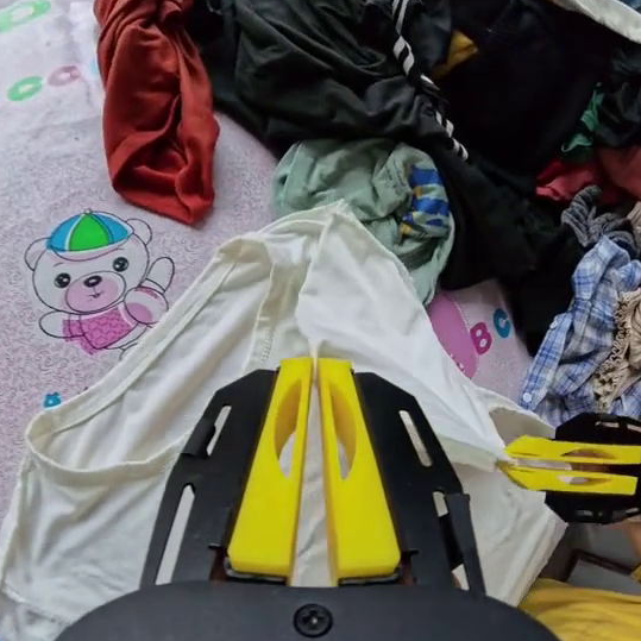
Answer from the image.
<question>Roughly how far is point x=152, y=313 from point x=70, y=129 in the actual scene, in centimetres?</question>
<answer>32.5</answer>
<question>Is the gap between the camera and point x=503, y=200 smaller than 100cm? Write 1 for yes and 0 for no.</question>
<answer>1</answer>
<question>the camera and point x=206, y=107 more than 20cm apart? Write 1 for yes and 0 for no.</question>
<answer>1</answer>
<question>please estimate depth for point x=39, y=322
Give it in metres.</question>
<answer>0.313</answer>
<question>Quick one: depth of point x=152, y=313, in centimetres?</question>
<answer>38.0</answer>
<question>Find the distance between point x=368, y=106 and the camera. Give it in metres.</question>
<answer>0.462</answer>
